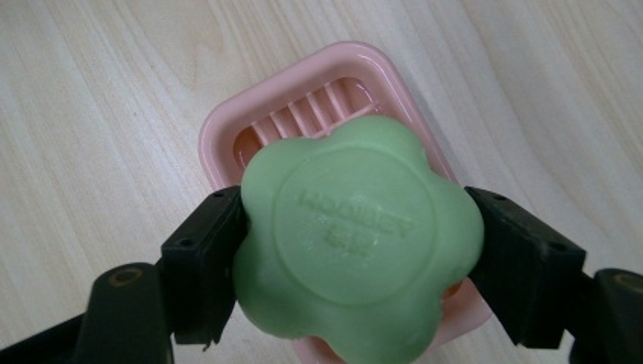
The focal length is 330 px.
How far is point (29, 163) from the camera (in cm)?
17.0
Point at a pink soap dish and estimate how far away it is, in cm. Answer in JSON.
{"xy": [341, 85], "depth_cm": 13.8}
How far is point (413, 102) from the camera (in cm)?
12.7
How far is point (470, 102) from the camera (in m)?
0.155
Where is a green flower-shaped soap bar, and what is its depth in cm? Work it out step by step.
Location: (363, 241)
Endpoints: (242, 194), (464, 274)
Span in the image = sqrt((464 - 242)**2 + (274 - 194)**2) = 236 px
Real span ~ 5.6 cm
Depth = focal length * real span / span in the image = 330 * 5.6 / 236 = 7.8 cm
